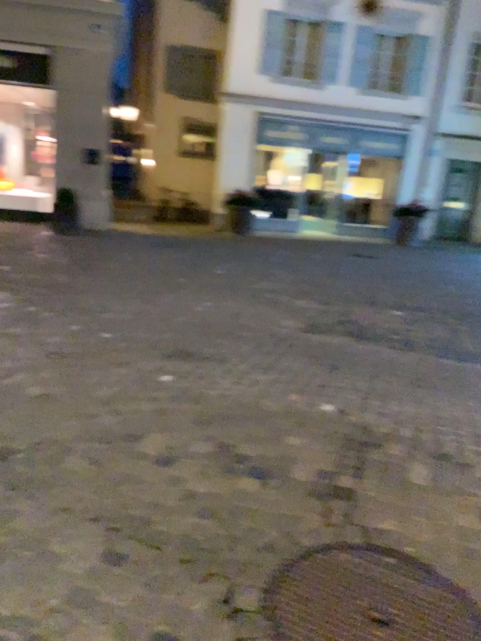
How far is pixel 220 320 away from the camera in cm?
489

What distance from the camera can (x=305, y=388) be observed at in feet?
11.5

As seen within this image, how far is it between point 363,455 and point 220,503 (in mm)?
844

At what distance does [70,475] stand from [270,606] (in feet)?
3.45

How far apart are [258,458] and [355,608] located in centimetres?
93

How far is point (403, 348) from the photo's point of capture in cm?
466

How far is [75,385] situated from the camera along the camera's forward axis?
127 inches

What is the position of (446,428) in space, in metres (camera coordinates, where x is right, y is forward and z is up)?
(1.19, 3.09, -0.66)

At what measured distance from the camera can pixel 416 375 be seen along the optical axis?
3.98m

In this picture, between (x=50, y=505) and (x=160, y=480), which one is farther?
(x=160, y=480)

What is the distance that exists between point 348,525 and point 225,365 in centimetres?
178

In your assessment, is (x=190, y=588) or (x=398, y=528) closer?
(x=190, y=588)

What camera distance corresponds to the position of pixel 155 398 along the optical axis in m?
3.16

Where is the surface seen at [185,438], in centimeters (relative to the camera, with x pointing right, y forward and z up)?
(-28, 273, -63)

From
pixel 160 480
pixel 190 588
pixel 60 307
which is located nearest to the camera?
pixel 190 588

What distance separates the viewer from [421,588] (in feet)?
6.10

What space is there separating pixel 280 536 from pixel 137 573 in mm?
566

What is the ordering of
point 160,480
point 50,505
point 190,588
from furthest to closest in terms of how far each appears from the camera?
point 160,480 > point 50,505 > point 190,588

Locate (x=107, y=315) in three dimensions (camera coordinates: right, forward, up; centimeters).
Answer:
(-115, 467, -2)

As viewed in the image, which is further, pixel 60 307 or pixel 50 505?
pixel 60 307

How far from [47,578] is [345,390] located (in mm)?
2243

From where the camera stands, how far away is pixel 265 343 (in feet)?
14.3

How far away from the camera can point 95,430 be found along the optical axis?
8.93ft
